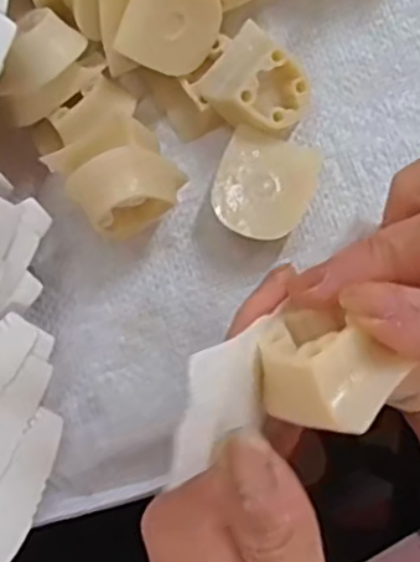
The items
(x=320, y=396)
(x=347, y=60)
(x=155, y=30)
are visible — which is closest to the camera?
(x=320, y=396)

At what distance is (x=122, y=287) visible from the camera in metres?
0.303

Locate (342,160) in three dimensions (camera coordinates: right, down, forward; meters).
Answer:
(0.058, -0.053, 0.310)

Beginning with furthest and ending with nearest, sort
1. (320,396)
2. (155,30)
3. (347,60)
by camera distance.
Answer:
(347,60) → (155,30) → (320,396)

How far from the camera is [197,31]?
0.288m

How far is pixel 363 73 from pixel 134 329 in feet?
0.502

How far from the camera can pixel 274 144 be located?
0.297 m

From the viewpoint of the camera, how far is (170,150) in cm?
31.1

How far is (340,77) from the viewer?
31.4 cm

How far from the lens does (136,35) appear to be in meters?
0.271

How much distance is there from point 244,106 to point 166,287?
0.082 meters

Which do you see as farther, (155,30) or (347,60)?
(347,60)

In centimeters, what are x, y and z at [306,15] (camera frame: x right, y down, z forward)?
(4.5, -12.3, 32.0)

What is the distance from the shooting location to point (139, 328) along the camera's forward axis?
0.300 metres

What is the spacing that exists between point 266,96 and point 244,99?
1.8 cm

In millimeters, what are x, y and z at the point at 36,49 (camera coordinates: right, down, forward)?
(-68, -91, 270)

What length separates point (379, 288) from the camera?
17.5cm

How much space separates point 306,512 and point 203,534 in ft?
0.086

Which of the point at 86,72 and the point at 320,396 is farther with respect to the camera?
the point at 86,72

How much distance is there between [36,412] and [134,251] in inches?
3.00

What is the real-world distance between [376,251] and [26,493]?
7.07 inches

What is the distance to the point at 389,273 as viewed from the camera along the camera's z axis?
179 mm

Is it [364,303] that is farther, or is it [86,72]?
[86,72]
